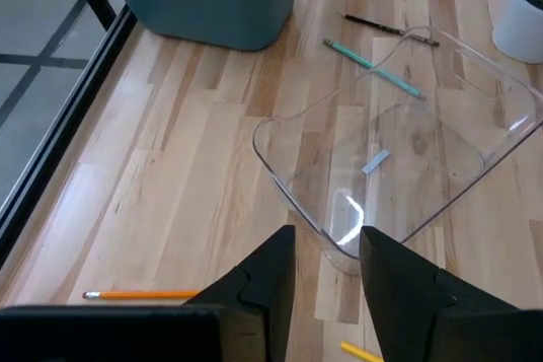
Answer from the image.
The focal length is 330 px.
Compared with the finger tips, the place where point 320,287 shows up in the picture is lower.
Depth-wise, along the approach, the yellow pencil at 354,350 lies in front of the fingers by 15 cm.
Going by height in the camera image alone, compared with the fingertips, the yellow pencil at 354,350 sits lower.
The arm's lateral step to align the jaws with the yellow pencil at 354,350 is 4 cm right.
